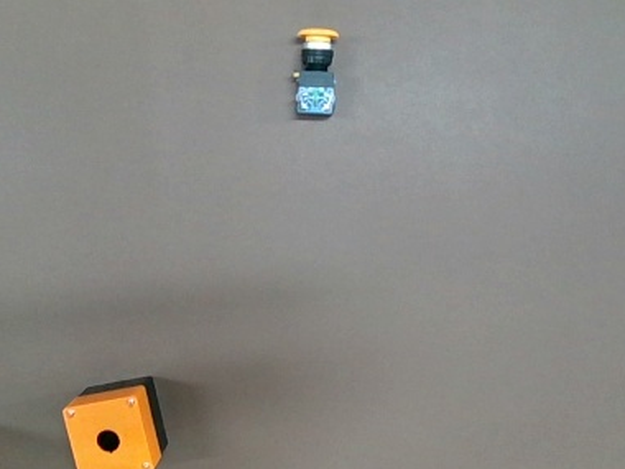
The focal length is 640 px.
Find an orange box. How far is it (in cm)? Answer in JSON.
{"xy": [114, 425], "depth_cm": 58.9}
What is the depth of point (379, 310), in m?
0.633
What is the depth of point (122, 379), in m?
0.645
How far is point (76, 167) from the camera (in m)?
0.616
